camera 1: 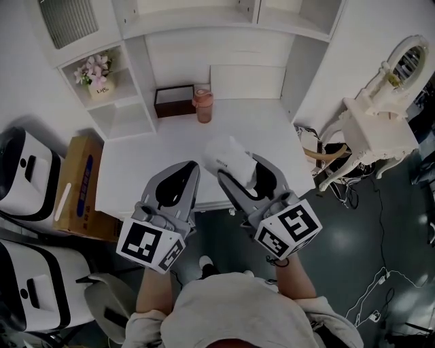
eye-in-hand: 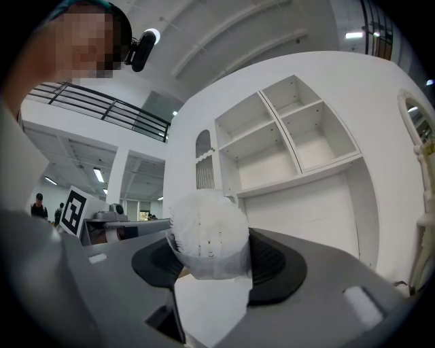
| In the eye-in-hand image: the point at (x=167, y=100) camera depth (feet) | 8.9 |
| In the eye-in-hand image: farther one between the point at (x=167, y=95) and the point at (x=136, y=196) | point at (x=136, y=196) |
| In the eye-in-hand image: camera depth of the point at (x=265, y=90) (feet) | 1.8 |
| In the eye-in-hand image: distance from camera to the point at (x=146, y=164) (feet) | 7.6 |
